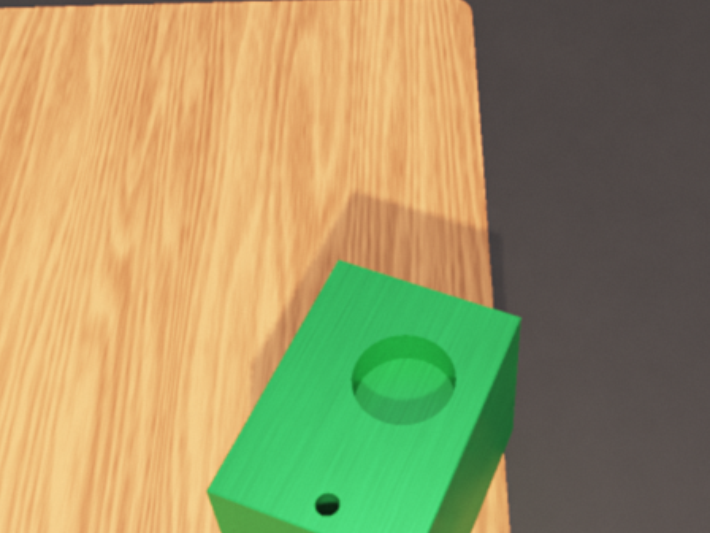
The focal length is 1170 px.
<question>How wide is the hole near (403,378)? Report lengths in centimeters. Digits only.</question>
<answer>3.5</answer>
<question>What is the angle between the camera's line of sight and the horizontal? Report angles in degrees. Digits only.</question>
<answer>53</answer>
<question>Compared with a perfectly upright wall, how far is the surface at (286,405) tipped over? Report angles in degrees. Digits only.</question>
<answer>90</answer>
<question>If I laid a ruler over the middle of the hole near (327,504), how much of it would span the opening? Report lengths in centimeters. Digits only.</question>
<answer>0.8</answer>
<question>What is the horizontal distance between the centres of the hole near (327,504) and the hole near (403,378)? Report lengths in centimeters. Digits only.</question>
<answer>5.0</answer>
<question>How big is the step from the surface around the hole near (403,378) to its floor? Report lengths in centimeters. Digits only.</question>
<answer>1.5</answer>
